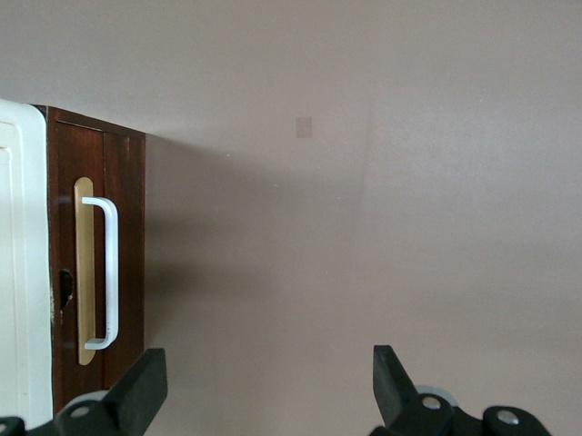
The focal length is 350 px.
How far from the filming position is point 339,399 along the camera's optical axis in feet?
1.891

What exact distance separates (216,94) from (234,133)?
5.8cm

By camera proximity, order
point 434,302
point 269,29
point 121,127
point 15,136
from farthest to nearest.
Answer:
point 434,302, point 269,29, point 121,127, point 15,136

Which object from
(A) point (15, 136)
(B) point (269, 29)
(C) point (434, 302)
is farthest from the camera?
(C) point (434, 302)

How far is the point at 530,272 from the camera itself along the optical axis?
545 millimetres

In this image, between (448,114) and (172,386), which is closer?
(448,114)

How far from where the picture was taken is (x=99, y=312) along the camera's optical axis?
1.314ft

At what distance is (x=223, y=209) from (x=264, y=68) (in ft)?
0.693

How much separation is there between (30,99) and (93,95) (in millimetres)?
90

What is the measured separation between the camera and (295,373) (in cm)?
57.0

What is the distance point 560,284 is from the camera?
54.9 centimetres

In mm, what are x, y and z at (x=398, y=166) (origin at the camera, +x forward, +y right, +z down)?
(521, 155, -83)

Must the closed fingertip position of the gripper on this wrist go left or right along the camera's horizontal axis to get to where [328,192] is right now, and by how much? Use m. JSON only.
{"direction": "right", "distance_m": 0.064}

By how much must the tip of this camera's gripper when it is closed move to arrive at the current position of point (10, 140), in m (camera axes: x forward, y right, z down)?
(0.115, -0.213, -0.118)

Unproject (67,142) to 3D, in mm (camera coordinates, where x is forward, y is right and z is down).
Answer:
(343, -222, -79)

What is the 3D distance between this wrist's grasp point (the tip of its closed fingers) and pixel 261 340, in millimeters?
421

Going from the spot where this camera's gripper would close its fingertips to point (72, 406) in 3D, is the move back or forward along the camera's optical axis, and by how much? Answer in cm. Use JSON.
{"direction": "back", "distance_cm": 6.2}

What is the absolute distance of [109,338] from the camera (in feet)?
1.277

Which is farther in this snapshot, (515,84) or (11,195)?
(515,84)

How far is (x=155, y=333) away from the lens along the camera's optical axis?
56.0 cm

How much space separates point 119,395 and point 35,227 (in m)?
0.270

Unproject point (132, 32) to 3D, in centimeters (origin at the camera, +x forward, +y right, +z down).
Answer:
(49.2, -22.7, -26.8)

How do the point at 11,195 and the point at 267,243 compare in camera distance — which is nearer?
the point at 11,195

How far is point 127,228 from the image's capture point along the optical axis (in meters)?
0.478

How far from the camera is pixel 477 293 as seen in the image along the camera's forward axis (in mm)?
551

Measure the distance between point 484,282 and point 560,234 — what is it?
13.4cm

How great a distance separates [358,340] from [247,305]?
18.5 centimetres
